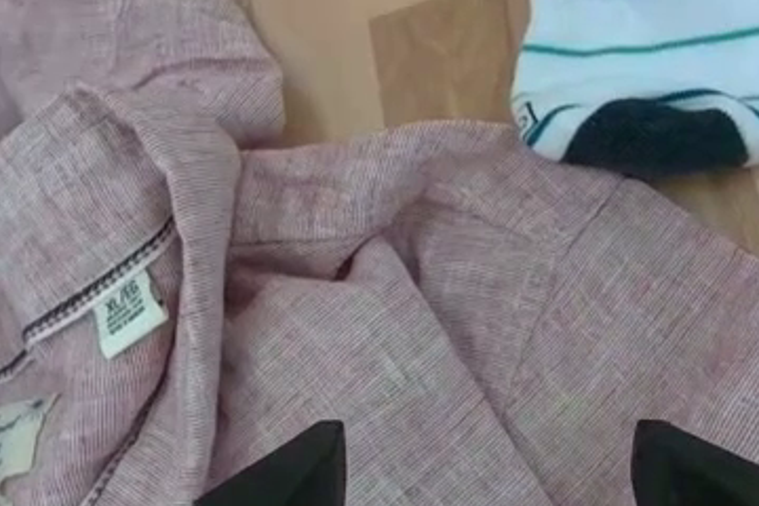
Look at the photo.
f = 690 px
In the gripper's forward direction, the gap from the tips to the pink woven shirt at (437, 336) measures 6.9 centimetres.
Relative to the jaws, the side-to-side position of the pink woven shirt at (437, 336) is 0.7 centimetres to the left.
